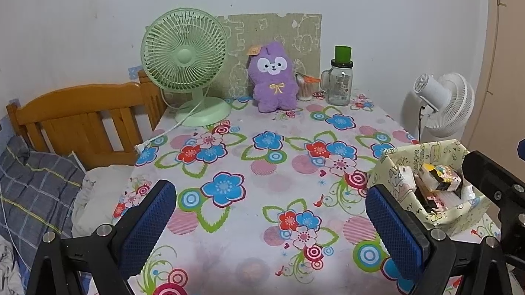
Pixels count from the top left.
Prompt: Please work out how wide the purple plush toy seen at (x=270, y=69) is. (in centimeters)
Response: Somewhere near 12.5 cm.

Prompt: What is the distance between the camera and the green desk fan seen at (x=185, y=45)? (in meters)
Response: That's 0.481 m.

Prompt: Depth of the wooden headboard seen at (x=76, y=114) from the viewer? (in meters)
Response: The depth is 0.674 m.

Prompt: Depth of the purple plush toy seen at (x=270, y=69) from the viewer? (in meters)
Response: 0.677 m, roughly.

